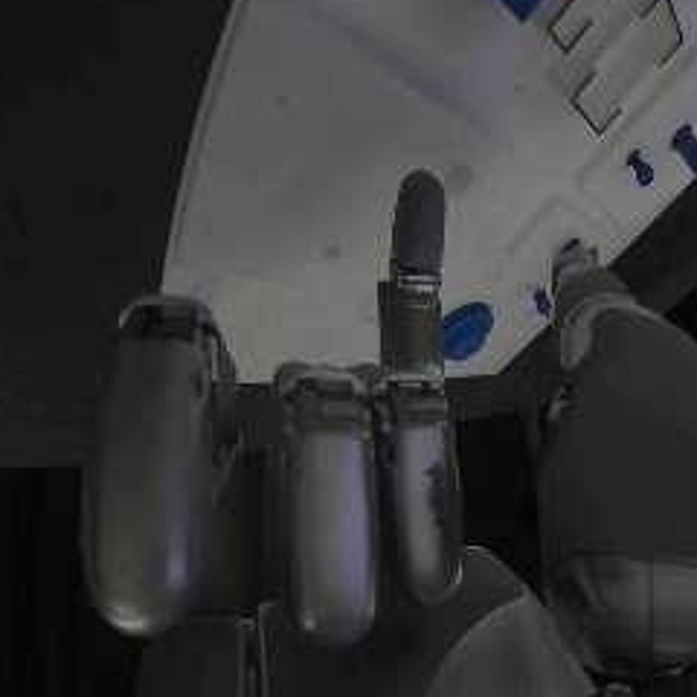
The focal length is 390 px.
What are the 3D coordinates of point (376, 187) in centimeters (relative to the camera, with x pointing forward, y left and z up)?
(17.9, -1.1, 6.1)

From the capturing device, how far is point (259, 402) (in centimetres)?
33.6

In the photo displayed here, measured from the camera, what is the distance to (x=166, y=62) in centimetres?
13.0

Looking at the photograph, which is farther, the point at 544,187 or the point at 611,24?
the point at 544,187

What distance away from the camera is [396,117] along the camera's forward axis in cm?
15.4

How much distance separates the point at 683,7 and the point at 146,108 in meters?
0.276

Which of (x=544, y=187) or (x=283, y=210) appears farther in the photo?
(x=544, y=187)

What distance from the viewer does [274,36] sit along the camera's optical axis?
0.384ft

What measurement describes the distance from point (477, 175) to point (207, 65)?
13.7cm

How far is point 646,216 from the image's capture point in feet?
0.927

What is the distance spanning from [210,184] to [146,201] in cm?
4.5

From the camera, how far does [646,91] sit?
0.173 metres

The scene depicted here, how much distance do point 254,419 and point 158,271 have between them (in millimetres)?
172

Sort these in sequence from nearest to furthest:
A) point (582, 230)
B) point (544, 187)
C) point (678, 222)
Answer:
1. point (544, 187)
2. point (582, 230)
3. point (678, 222)

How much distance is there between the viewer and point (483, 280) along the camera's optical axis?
286 millimetres

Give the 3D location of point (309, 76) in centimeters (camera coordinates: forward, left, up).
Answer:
(13.2, 1.8, 7.9)

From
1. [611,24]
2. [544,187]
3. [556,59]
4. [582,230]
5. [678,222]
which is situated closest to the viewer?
[611,24]

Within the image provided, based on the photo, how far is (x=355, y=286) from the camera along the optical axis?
233 millimetres

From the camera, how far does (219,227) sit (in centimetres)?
17.1

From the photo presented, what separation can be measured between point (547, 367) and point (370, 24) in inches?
19.15

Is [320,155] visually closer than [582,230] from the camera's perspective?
Yes

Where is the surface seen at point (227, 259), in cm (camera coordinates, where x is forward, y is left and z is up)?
(18.6, 5.9, 3.3)

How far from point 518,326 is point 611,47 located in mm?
264
